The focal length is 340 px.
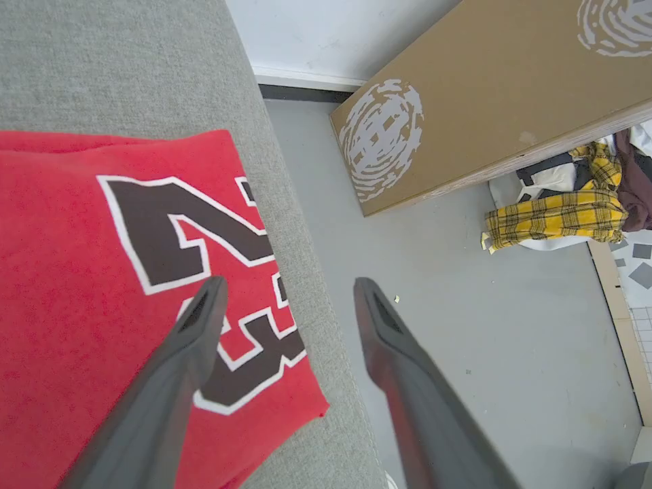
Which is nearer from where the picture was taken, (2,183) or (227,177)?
(2,183)

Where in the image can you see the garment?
[27, 272]

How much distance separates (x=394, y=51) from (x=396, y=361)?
2.254 ft

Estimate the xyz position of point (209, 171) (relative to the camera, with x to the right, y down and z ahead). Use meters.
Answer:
(-0.059, -0.037, 0.165)

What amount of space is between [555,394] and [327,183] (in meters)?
0.959

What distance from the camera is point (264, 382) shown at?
15.6 centimetres

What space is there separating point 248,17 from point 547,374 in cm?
119.3

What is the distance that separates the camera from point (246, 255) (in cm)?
16.6

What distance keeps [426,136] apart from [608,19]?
256 mm

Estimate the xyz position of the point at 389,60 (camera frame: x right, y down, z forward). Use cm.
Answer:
(12.2, -35.8, 66.4)

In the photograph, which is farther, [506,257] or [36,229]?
[506,257]

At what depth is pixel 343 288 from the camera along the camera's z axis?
65.5 centimetres

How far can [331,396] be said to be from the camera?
0.187m

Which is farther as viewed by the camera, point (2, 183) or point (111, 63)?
point (111, 63)

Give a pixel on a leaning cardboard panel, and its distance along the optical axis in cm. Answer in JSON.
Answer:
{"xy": [502, 89], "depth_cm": 49.2}

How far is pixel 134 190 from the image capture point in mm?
135

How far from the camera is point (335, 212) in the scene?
683 mm

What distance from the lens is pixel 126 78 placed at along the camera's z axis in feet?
0.486

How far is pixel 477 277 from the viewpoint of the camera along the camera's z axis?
0.939 metres
